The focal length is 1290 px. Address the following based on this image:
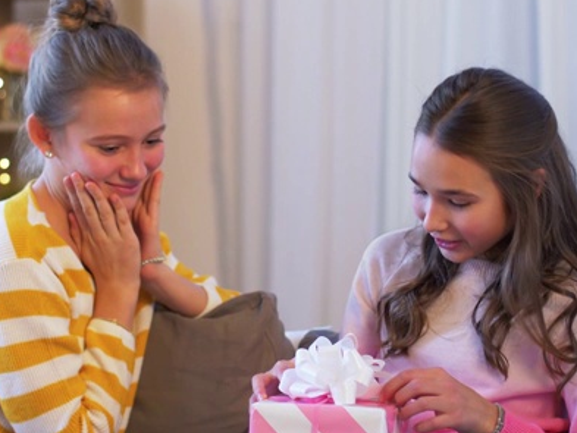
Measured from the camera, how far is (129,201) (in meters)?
2.03

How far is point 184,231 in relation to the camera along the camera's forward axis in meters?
3.74

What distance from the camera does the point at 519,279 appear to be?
6.12ft

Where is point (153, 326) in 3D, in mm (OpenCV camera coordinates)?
(-223, 182, 2118)

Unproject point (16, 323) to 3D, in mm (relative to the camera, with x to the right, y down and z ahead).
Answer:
(-397, 157, 1868)

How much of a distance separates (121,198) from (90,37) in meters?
0.26

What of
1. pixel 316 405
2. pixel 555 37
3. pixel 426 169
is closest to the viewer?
pixel 316 405

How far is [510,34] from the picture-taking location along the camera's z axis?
131 inches

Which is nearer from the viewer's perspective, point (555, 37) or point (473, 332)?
point (473, 332)

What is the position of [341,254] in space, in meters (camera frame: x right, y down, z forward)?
(0.14, 0.10, 3.45)

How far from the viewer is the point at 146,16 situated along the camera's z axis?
3745 mm

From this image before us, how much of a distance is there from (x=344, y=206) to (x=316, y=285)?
0.74 feet

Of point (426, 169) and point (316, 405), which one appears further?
point (426, 169)

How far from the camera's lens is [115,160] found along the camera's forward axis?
1954 millimetres

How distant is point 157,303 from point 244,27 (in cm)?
157

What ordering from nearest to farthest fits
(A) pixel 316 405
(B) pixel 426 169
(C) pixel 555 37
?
(A) pixel 316 405 → (B) pixel 426 169 → (C) pixel 555 37

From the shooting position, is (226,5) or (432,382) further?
(226,5)

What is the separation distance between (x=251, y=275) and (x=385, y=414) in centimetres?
206

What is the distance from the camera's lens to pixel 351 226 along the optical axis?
11.3 feet

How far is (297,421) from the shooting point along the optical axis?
156cm

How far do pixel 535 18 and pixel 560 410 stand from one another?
5.38 feet

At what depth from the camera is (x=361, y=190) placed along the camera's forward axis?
3.42 m

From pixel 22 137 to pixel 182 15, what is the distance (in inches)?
62.0
